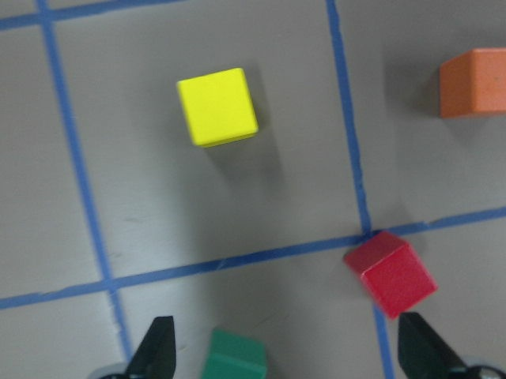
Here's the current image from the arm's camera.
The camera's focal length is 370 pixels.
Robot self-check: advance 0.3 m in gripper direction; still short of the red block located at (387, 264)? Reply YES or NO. NO
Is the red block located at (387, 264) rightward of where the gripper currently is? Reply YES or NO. YES
